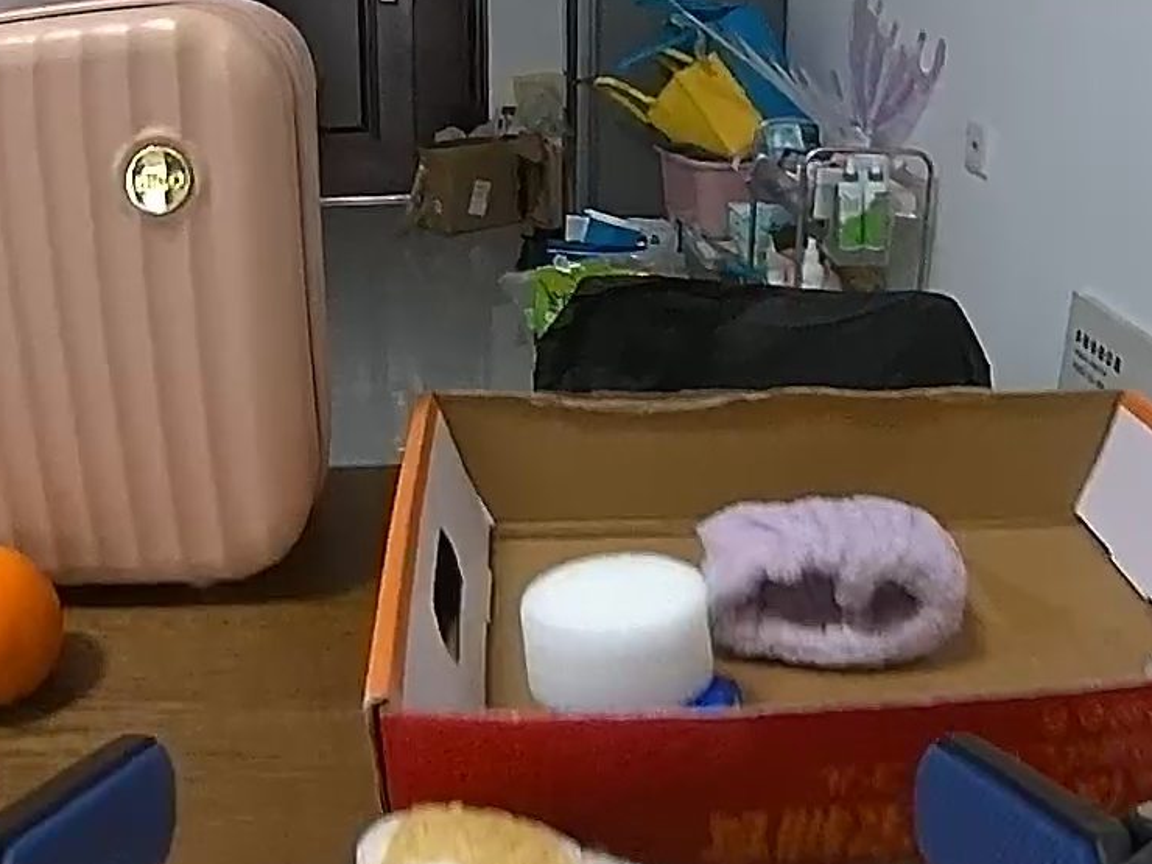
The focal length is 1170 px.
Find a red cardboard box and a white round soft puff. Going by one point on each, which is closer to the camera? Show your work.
Red cardboard box: at (1079, 509), depth ≈ 52.5 cm
White round soft puff: at (612, 629), depth ≈ 35.5 cm
Depths: 35.5 < 52.5
Closer to the camera: white round soft puff
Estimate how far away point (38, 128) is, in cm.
37.7
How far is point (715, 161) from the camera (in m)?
2.543
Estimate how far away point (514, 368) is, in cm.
298.7
